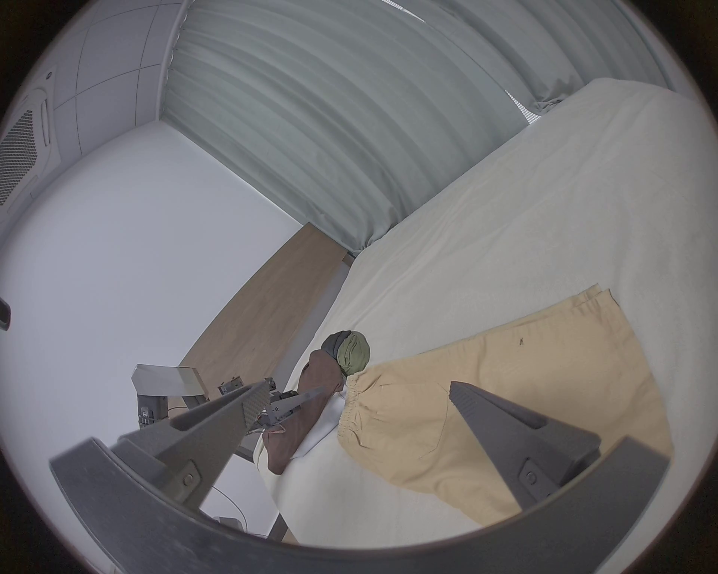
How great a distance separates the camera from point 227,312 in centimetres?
89.1

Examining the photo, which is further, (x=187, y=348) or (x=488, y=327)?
(x=187, y=348)

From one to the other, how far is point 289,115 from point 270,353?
139.6 centimetres

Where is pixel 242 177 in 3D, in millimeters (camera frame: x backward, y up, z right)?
(-1281, 880, -918)

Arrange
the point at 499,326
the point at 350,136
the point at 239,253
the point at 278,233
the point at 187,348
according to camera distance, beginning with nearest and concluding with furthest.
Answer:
1. the point at 499,326
2. the point at 187,348
3. the point at 350,136
4. the point at 239,253
5. the point at 278,233

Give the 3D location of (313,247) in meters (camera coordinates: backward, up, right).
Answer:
(-1.368, 0.292, -0.323)

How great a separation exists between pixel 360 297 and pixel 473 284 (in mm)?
545

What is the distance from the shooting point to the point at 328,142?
3.235 feet

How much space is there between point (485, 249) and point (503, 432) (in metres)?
0.451

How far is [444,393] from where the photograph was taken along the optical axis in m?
0.261

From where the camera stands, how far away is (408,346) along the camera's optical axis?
1.377 feet

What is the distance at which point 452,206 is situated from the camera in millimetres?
716

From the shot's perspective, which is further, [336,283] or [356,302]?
[336,283]

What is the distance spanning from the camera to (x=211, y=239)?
3.365 feet

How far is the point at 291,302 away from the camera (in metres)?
1.107

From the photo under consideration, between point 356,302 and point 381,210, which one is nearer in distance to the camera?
point 356,302

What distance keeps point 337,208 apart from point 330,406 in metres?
1.226

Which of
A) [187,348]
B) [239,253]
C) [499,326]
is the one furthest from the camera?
[239,253]

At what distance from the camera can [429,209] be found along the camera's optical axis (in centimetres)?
92.4

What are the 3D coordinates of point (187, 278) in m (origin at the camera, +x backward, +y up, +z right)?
(-0.860, 0.052, -0.946)

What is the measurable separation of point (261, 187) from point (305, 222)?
0.453m

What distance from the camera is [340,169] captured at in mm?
1105

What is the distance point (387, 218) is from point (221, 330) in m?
1.164
